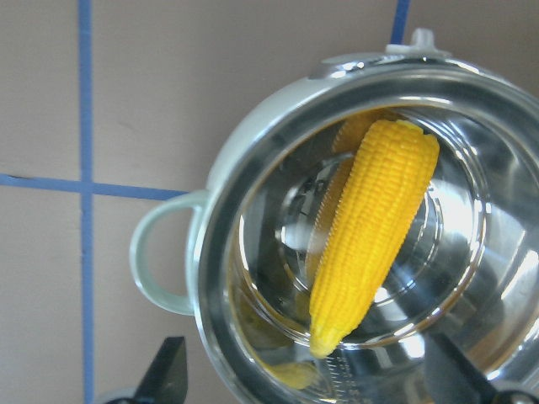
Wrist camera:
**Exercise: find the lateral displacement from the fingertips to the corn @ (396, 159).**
right: 6.2 cm

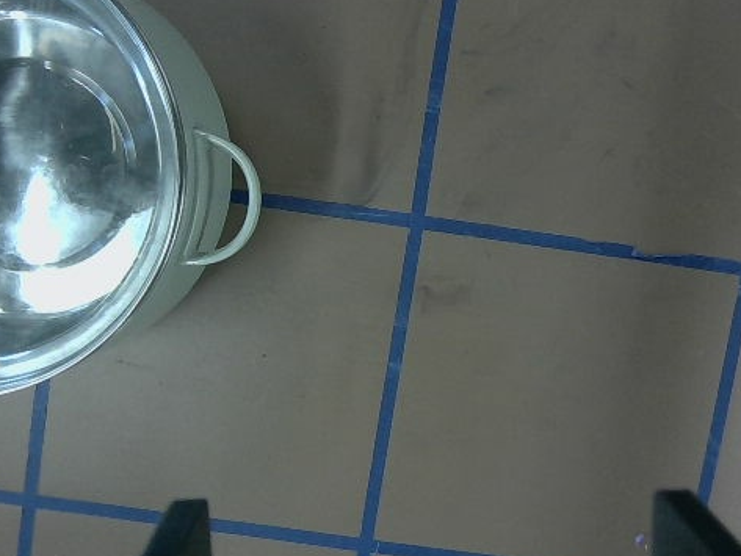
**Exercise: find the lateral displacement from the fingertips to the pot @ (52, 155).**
left: 17.5 cm

